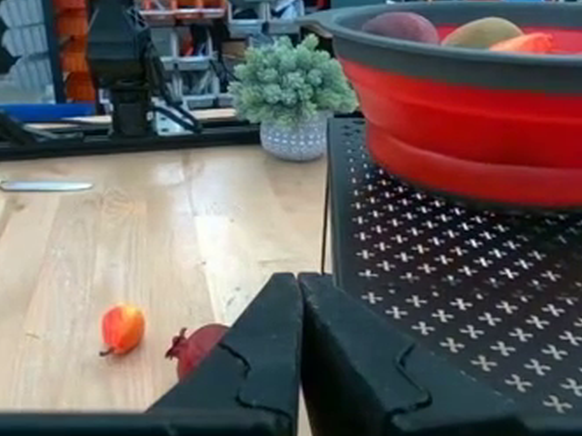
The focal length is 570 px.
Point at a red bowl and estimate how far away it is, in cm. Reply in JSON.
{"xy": [510, 130], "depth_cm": 23.1}
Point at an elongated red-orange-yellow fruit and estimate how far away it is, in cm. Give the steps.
Pixel: (123, 319)
Endpoints: (122, 305), (122, 354)
Size in pixels = 354 - 305 = 49 px
Physical size ≈ 3.3 cm
Depth = focal length · physical size / size in pixels = 570 · 3.3 / 49 = 38.4 cm
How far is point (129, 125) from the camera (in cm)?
75.8
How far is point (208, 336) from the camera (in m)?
0.34
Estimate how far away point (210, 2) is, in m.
2.27
